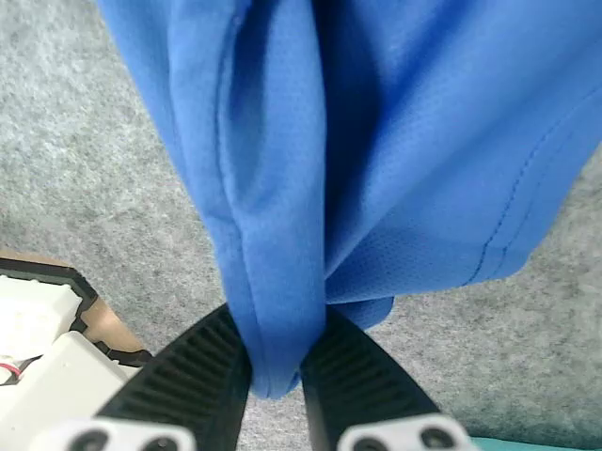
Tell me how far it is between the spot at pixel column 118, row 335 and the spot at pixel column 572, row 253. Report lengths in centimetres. About 20.5 cm.
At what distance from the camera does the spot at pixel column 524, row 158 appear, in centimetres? About 11.9 cm.
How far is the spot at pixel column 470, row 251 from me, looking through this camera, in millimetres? About 133 mm.
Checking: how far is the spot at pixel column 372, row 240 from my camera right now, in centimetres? About 13.0 cm.
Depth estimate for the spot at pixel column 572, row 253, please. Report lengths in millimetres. About 145 mm.
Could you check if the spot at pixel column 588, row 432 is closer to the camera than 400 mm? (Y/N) Y.
